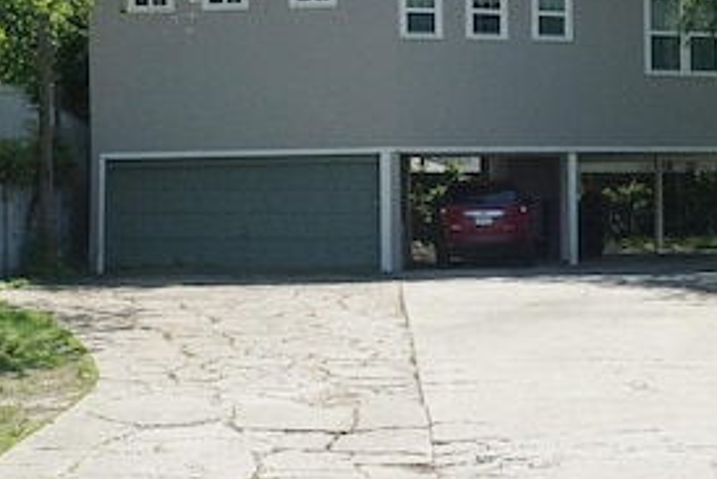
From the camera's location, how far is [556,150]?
27.0 meters

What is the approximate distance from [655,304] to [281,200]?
10.3 metres

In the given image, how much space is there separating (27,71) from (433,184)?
9184mm

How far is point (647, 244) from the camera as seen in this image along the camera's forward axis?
3357cm

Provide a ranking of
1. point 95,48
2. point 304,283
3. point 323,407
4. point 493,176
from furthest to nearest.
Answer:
point 493,176 > point 95,48 > point 304,283 > point 323,407

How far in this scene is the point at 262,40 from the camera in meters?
26.1

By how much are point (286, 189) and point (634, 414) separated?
16.8 metres

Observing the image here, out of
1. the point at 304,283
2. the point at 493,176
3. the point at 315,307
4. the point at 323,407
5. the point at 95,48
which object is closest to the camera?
the point at 323,407

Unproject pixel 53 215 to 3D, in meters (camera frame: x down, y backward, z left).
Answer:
(-0.41, -25.27, 5.28)

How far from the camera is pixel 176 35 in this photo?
1035 inches

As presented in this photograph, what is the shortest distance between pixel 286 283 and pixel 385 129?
187 inches

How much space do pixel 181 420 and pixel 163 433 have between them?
51cm

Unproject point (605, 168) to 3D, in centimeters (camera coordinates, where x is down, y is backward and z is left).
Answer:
(-151, -3124, -529)

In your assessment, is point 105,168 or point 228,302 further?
point 105,168

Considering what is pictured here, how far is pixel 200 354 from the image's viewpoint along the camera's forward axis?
1378cm

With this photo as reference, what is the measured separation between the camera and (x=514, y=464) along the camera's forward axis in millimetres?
8517

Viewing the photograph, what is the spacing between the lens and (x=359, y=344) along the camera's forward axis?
14.4 m

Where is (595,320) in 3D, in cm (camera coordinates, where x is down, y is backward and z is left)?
(87, -1562, -253)

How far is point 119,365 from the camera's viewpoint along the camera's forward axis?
13.1 m

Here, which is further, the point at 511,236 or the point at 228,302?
the point at 511,236

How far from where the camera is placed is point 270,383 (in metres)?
11.9

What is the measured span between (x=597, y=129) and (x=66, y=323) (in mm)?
13317

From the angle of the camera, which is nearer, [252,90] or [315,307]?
[315,307]
